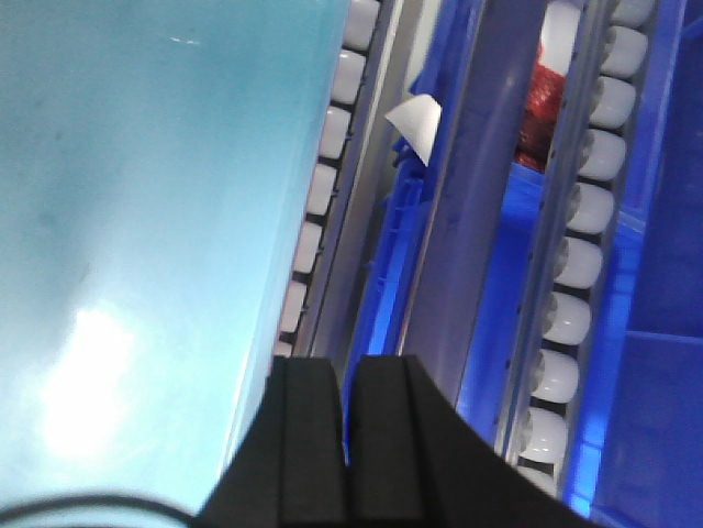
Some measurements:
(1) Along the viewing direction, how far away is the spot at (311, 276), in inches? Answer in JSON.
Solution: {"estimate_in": 12.3}
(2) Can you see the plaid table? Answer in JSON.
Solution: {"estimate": false}
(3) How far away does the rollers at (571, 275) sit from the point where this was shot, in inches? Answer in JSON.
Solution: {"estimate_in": 13.1}
